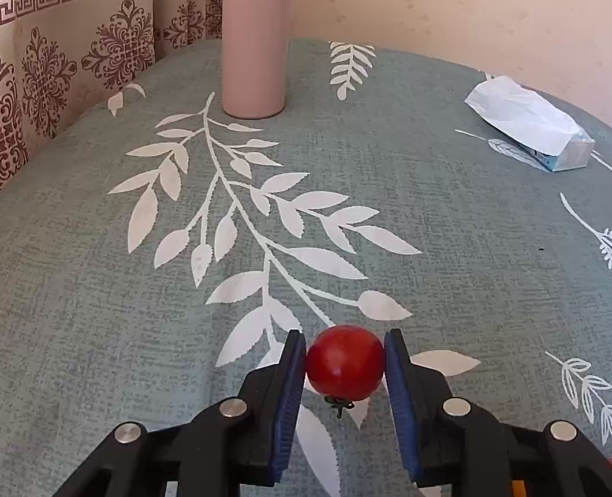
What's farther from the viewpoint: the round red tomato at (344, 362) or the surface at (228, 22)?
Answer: surface at (228, 22)
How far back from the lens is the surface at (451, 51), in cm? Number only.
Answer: 98.7
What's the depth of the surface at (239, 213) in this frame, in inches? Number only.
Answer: 8.8
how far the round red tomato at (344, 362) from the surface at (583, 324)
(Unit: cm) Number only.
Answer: 18.2
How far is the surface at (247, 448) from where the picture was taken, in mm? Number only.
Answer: 71
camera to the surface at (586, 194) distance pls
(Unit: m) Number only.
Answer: 0.287
